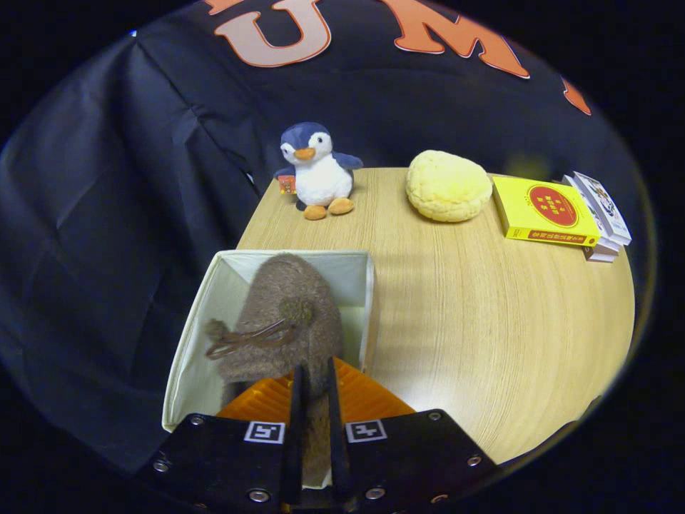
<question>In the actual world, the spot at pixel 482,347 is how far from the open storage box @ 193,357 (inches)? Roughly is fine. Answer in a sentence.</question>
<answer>A straight line from the spot at pixel 482,347 to the open storage box @ 193,357 would be 15 in long.</answer>
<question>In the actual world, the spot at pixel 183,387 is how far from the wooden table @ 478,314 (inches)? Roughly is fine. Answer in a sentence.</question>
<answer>A straight line from the spot at pixel 183,387 to the wooden table @ 478,314 would be 16 in long.</answer>
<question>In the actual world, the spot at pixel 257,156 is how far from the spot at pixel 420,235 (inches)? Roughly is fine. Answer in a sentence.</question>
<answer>A straight line from the spot at pixel 257,156 to the spot at pixel 420,235 would be 27 in long.</answer>
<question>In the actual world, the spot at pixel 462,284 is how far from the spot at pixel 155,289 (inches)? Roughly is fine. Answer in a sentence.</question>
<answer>A straight line from the spot at pixel 462,284 to the spot at pixel 155,289 would be 32 in long.</answer>
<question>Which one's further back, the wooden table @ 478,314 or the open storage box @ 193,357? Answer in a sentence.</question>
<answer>As for the wooden table @ 478,314 and the open storage box @ 193,357, the farther away is the wooden table.</answer>
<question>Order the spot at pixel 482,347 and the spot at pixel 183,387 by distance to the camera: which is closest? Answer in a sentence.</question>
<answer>Of the spot at pixel 183,387 and the spot at pixel 482,347, the one nearer the lens is the spot at pixel 183,387.</answer>
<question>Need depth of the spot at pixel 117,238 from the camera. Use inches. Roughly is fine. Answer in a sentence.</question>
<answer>From the look of it, the spot at pixel 117,238 is 17 in from the camera.</answer>
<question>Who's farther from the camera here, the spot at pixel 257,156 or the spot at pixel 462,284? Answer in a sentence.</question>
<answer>Out of the spot at pixel 257,156 and the spot at pixel 462,284, the one further from the camera is the spot at pixel 257,156.</answer>
